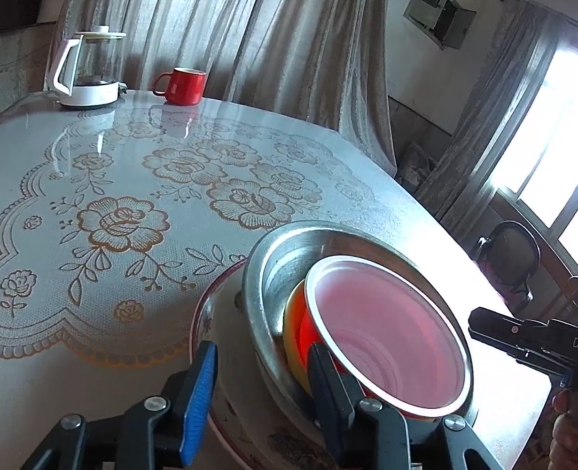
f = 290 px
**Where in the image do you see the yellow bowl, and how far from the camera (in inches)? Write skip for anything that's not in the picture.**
x=292, y=321, 5.0 in

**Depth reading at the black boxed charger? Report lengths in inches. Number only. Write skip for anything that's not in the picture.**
skip

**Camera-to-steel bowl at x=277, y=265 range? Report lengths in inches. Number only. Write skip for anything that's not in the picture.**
6.5

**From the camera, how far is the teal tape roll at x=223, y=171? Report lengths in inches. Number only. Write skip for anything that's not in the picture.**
skip

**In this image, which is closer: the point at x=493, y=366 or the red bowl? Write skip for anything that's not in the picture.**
red bowl

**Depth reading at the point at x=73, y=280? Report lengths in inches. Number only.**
6.7

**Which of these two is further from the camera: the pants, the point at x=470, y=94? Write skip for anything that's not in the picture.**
skip

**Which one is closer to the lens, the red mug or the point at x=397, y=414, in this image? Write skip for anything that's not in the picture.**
point at x=397, y=414

